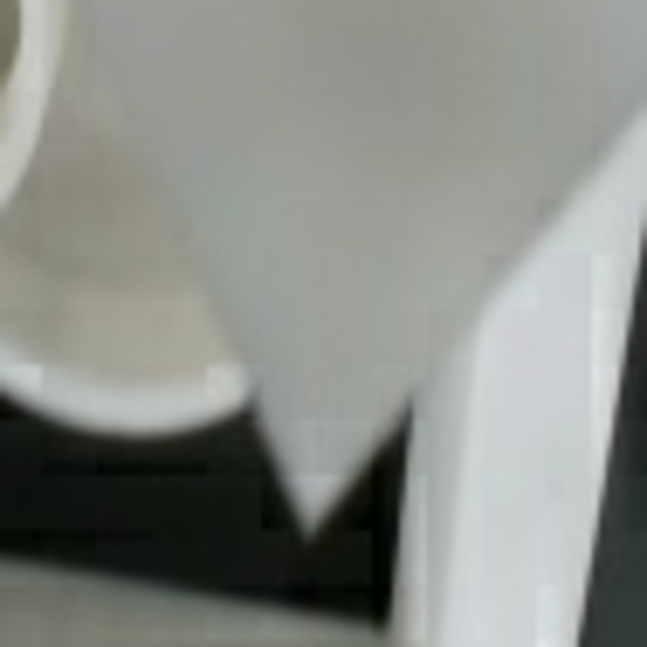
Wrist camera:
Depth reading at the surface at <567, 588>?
6.5 inches.
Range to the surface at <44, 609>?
7.2 inches.
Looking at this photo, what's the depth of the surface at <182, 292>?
6.4 inches.
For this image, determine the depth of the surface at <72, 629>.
7.2 inches.
